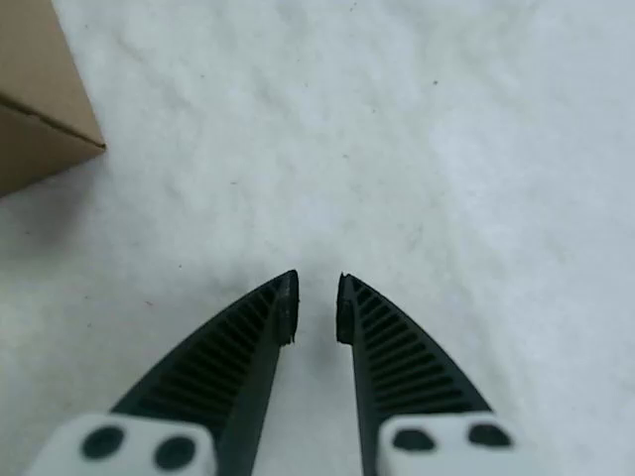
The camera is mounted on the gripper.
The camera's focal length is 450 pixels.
(1) Camera distance of the surface at <23, 246> (cm)?
Solution: 16.0 cm
(2) Please compare the surface at <547, 339> and the surface at <198, 462> and say which is nearer to the camera.
Solution: the surface at <198, 462>
(3) Estimate how far from the lens the surface at <443, 158> is. Report lengths in cm.
Solution: 15.3 cm
(4) So how far away from us is the surface at <351, 156> in this picture (cm)?
Solution: 15.4 cm
(5) I'd like the distance from the camera to the surface at <165, 29>. Report lengths in cm.
Solution: 16.2 cm
(6) Estimate how far from the lens the surface at <105, 219> is. Report lengths in cm.
Solution: 15.8 cm
